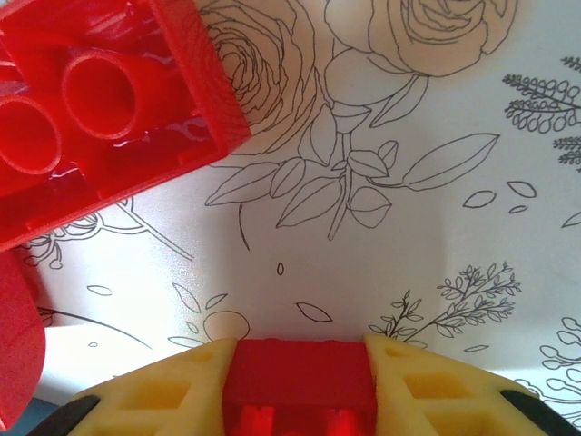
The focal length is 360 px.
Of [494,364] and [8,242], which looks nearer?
[8,242]

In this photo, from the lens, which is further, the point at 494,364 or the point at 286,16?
the point at 494,364

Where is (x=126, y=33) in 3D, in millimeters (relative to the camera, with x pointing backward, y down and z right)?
(-67, -35, -32)

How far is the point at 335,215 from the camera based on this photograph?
0.081 meters

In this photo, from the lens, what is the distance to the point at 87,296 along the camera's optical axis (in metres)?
0.096

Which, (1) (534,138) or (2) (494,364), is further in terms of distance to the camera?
(2) (494,364)

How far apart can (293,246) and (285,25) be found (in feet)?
0.154

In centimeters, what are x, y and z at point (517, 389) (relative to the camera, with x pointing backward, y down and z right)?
(-6.3, 3.1, 4.1)

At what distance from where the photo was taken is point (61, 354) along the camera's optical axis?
0.104 meters

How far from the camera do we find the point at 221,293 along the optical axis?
9.1cm

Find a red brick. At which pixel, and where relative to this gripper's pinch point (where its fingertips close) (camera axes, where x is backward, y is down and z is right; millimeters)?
[300, 386], offset (16, 2, 0)

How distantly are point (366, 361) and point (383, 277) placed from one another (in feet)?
0.065

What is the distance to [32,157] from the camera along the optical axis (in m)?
0.060

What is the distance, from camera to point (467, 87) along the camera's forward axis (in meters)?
0.069

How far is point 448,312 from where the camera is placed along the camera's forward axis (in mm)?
87

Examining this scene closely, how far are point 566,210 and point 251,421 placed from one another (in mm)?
81

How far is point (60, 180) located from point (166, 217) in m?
0.023

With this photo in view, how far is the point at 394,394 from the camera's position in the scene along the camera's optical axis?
6.3cm
